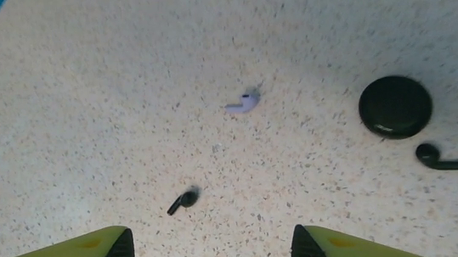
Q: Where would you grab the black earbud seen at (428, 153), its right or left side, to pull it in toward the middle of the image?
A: left
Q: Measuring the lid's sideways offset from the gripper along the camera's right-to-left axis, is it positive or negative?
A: negative
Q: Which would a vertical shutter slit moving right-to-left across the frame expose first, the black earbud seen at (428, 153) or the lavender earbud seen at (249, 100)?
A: the black earbud
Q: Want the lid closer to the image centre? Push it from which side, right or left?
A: right
